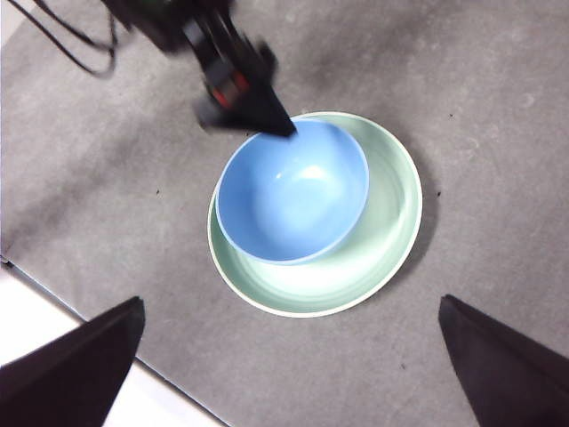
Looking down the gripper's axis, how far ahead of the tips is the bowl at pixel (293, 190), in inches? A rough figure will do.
11

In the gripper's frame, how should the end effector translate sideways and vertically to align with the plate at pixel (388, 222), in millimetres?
right by 85 and down by 66

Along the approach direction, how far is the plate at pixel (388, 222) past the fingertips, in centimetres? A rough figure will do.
22

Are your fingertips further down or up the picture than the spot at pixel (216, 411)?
up

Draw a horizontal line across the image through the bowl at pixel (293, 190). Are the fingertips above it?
no

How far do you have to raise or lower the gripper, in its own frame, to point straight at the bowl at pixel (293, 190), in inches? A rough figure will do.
down by 2

